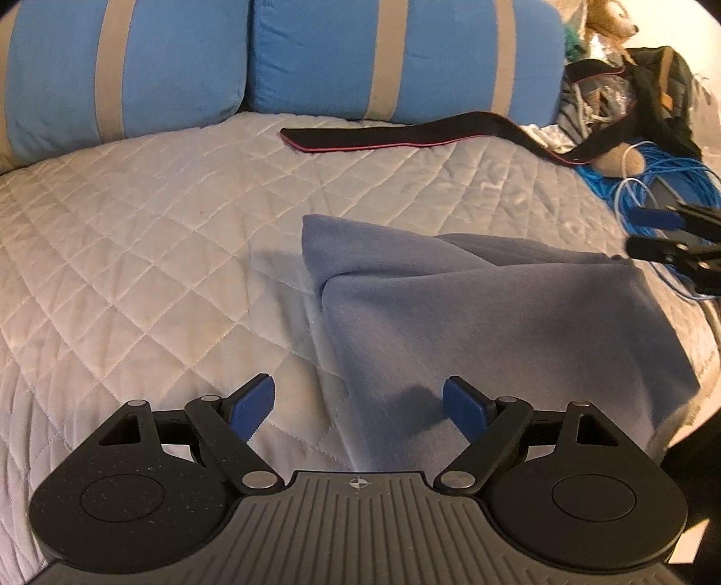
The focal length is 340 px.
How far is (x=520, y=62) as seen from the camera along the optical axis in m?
0.43

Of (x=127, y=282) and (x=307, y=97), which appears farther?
(x=307, y=97)

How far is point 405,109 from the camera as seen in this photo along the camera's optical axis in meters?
0.45

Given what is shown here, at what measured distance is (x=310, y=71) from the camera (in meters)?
0.38

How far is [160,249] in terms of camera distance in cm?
23.4

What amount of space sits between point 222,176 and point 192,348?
19.3 cm

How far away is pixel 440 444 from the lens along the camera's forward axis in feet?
0.49

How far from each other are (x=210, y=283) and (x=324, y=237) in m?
0.09

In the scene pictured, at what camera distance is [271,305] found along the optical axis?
22.3 centimetres

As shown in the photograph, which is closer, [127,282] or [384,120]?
[127,282]

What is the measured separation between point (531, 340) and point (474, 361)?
0.04 m

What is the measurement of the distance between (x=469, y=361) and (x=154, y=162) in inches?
15.12

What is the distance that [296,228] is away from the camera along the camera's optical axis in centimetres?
28.0

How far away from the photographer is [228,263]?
0.24 metres

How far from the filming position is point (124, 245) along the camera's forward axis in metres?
0.23

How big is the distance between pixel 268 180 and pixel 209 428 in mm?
288

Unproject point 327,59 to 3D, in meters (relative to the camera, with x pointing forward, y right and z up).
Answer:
(0.372, -0.040, 0.340)

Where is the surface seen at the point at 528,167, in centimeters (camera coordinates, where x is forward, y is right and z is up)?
(44.1, 26.7, 21.3)

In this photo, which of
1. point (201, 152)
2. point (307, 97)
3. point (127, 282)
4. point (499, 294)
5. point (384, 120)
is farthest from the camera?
point (384, 120)

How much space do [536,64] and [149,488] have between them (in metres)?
0.72

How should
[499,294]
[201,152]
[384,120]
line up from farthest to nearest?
1. [384,120]
2. [201,152]
3. [499,294]

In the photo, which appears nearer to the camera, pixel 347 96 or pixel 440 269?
pixel 440 269

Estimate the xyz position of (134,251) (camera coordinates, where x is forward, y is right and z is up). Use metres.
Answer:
(0.230, -0.184, 0.044)
